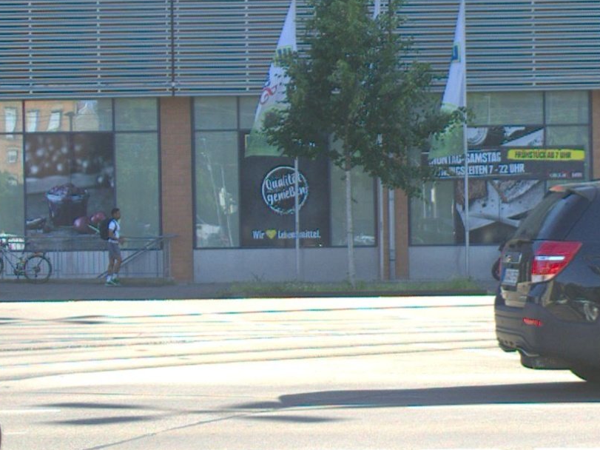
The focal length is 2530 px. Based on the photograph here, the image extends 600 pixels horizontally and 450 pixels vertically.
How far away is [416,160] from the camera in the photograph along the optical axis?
180ft

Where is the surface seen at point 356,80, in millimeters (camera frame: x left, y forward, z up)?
(-1207, 54280, 3068)

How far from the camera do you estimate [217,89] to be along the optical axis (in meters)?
62.6

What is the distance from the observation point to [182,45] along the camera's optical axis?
62591mm

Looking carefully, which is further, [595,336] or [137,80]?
[137,80]

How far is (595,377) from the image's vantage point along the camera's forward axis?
19.2m

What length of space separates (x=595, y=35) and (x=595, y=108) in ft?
5.98

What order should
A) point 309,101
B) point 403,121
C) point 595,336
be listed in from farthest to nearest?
point 309,101
point 403,121
point 595,336

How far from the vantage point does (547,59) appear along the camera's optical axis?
2455 inches

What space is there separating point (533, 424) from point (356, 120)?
121 ft

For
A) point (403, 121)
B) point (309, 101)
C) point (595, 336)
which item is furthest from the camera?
point (309, 101)

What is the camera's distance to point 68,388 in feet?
67.0

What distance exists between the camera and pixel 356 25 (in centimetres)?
5318

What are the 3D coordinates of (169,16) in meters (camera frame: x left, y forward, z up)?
(3.21, 62.63, 5.10)

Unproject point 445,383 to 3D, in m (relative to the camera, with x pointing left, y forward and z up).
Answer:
(-1.20, 20.87, -1.30)

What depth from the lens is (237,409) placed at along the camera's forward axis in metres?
18.1

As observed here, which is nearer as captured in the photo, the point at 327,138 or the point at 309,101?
the point at 327,138

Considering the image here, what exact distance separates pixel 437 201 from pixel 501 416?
45.4 meters

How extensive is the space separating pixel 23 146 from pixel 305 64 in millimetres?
6944

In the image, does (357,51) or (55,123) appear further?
(55,123)

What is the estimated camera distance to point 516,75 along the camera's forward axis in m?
62.4

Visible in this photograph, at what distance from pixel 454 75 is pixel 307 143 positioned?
3447mm

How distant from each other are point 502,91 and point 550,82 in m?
1.32
